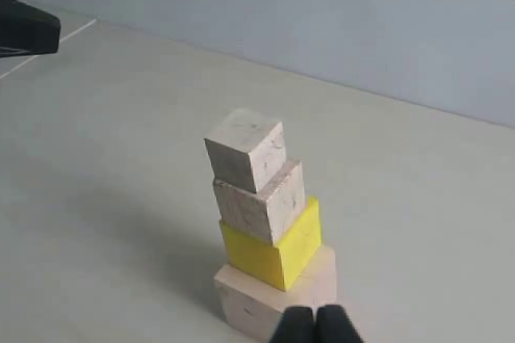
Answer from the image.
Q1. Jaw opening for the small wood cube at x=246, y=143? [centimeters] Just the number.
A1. 5.7

